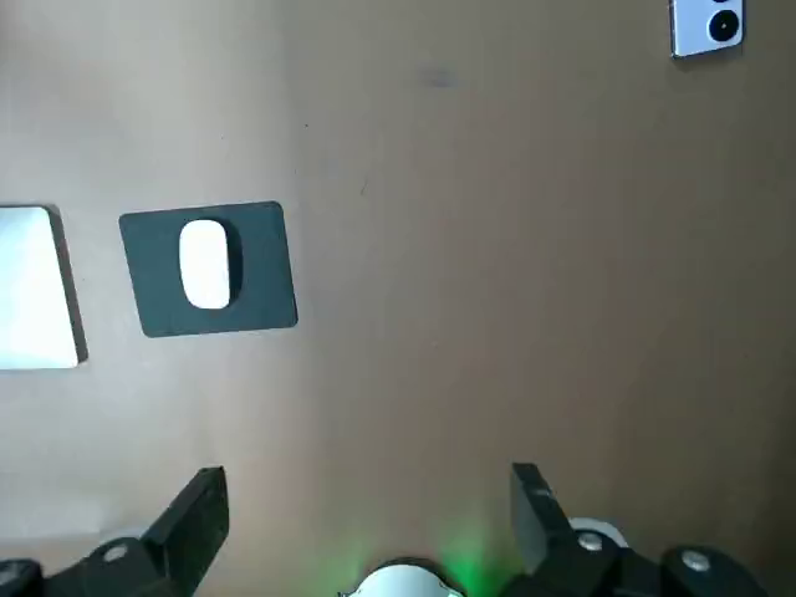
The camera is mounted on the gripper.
the mouse located at (205, 261) width, estimated: 6.2 cm
the mouse located at (205, 261) length: 11.0 cm
